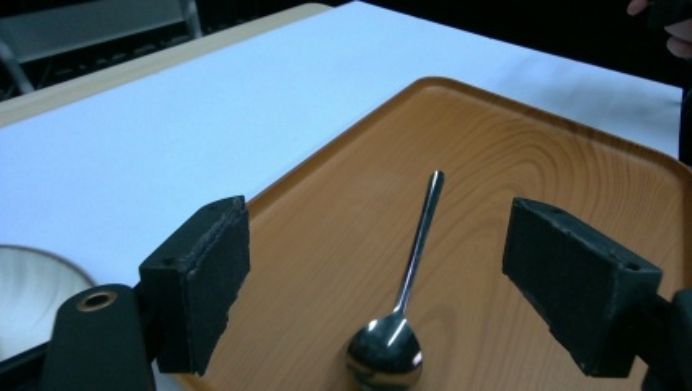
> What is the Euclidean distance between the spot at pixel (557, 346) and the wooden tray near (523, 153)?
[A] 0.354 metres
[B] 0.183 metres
B
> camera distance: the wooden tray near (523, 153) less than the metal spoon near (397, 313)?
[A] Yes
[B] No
B
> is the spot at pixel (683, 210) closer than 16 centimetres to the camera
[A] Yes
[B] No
B
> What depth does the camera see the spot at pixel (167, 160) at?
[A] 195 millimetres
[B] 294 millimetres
B
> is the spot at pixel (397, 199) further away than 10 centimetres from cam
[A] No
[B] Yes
B
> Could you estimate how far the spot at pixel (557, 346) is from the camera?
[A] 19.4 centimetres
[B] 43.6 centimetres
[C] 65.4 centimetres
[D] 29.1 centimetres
A
